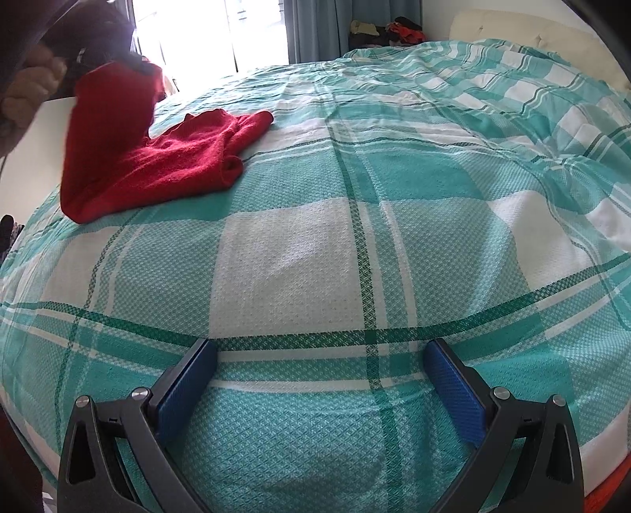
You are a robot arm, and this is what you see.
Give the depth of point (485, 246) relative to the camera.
~10.1 cm
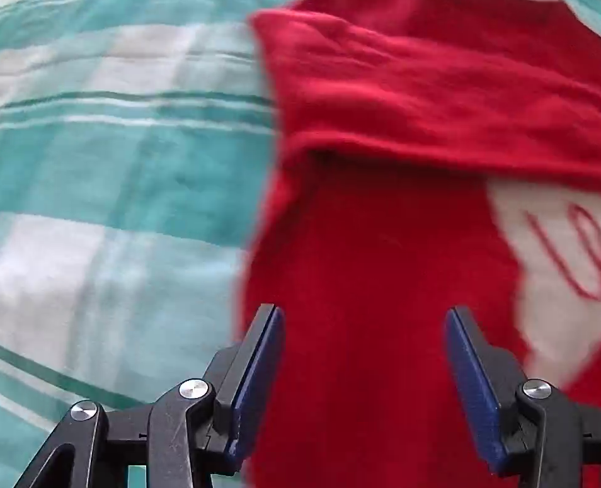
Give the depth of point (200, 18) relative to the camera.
~26.4 cm
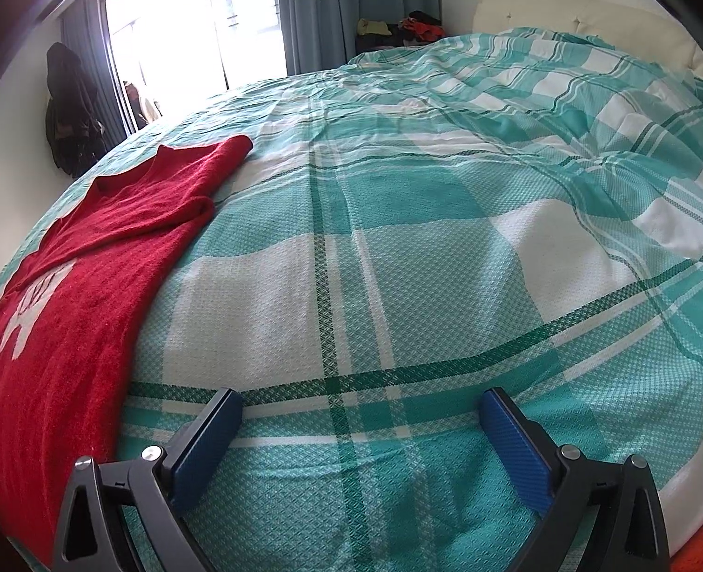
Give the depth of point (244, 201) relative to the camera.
~18.0 cm
